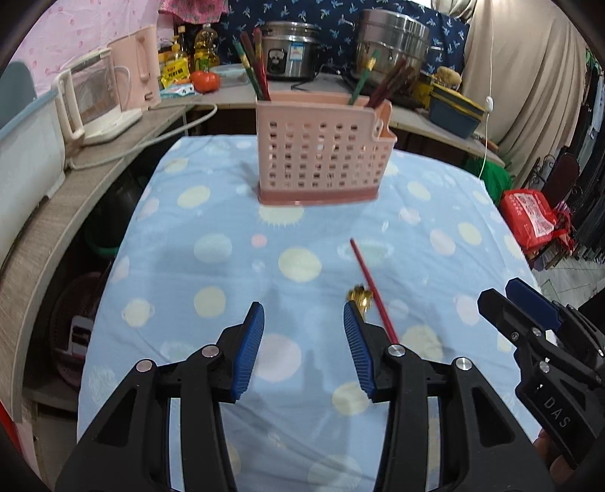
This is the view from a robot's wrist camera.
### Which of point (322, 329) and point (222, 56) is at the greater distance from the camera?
point (222, 56)

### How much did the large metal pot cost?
Can't tell from the photo.

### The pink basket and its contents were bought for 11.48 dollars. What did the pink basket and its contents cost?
11.48 dollars

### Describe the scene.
A table with a light blue, dotted cloth stands in a cluttered kitchen, with a basket of sticks and a few loose items on it. Counters with appliances, pots and bottles surround it. Black gripper fingers with blue tips reach in from the bottom, and another black gripper is at the right.

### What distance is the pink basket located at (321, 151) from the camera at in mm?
267

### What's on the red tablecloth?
The tablecloth is light blue, not red.

